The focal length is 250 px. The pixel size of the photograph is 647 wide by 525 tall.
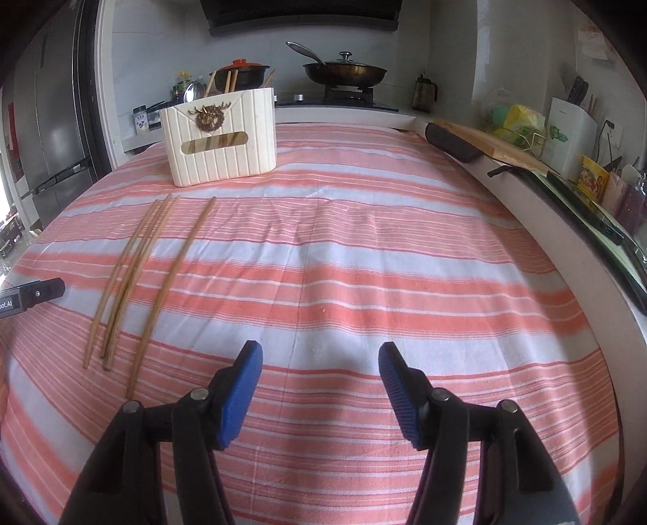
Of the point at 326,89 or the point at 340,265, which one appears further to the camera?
the point at 326,89

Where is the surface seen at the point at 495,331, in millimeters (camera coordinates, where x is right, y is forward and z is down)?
(123, 139, 37)

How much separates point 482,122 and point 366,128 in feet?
1.497

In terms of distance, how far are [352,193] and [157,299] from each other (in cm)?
22.7

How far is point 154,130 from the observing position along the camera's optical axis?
0.606 metres

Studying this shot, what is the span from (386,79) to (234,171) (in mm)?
1125

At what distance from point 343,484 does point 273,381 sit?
0.064 metres

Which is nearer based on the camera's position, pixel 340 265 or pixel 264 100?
pixel 340 265

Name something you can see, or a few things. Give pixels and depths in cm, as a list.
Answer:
- pan (344, 72): 63.4 cm
- red-lidded pot (242, 72): 66.7 cm
- table (404, 242): 20.9 cm
- cutting board (485, 141): 30.2 cm

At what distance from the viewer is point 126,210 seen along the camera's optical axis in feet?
0.903

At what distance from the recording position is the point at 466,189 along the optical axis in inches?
12.47

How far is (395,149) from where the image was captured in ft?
1.407

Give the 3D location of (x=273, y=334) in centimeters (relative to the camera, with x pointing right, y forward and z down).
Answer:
(-2.7, 14.3, 3.3)

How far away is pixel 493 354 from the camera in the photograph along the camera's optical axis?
0.419ft

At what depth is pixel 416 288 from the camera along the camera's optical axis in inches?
6.66

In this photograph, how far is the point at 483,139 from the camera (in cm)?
32.2

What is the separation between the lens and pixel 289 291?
16.9 cm
